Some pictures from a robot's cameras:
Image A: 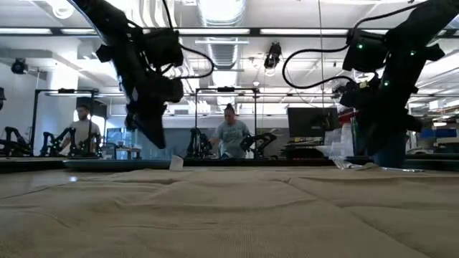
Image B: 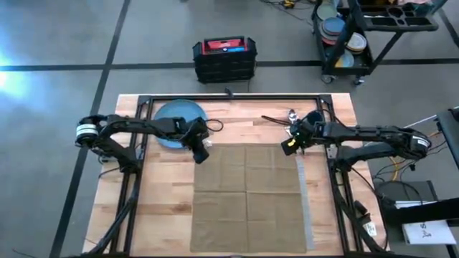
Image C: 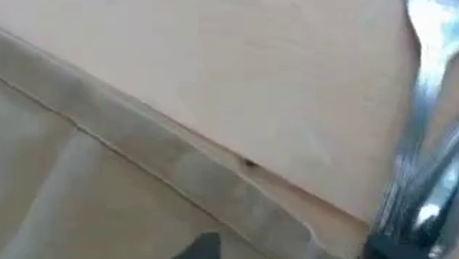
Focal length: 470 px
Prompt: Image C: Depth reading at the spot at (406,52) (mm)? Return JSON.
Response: {"result_mm": 143}

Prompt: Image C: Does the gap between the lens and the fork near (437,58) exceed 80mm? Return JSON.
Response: {"result": true}

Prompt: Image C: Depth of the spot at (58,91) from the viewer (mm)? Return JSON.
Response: {"result_mm": 168}

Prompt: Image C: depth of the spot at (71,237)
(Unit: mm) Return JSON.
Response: {"result_mm": 159}

